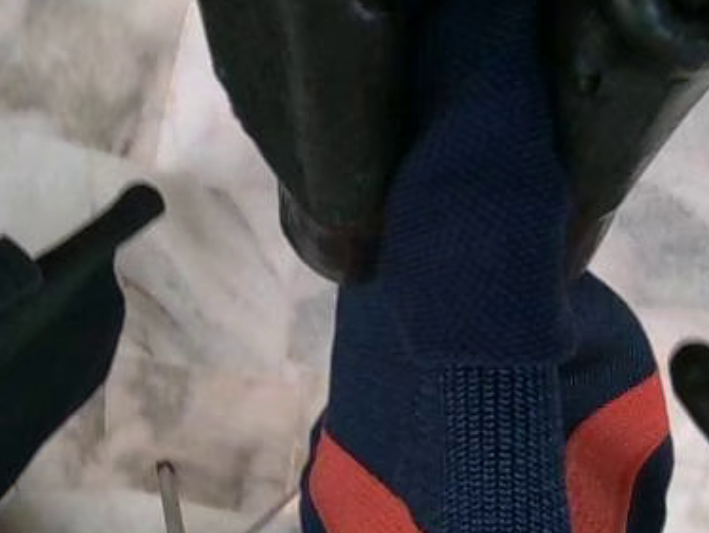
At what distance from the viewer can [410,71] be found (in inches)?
2.46

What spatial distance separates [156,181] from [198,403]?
0.339 metres

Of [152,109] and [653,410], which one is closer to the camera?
[653,410]

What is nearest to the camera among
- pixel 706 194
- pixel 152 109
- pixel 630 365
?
pixel 630 365

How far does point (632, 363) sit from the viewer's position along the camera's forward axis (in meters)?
0.120

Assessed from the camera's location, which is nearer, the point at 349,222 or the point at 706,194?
the point at 349,222

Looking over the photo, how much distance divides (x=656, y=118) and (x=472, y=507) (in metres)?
0.036

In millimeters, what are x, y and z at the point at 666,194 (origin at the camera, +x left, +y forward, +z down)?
(-324, 782, -74)

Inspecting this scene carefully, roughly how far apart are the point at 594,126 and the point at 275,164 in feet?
0.094

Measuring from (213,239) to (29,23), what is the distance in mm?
324

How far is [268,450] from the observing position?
1.122 m

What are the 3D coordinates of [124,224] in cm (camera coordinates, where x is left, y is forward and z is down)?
(25.7, 86.0, -4.5)

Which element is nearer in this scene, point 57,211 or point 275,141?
point 275,141

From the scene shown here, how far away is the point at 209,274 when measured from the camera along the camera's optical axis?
1.002 meters

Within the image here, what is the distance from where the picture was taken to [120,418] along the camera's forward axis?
1159mm

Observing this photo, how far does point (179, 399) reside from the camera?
1.111m

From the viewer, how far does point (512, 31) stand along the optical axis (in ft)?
0.203

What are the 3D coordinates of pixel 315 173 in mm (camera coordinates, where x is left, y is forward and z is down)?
(3, 67, -8)

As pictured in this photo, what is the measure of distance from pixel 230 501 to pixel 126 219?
1.784 feet

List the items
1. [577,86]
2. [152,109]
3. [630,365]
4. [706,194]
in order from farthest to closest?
[152,109]
[706,194]
[630,365]
[577,86]

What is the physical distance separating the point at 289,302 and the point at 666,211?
18.61 inches

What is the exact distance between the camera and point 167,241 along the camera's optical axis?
996 millimetres

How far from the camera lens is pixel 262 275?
98.2 centimetres
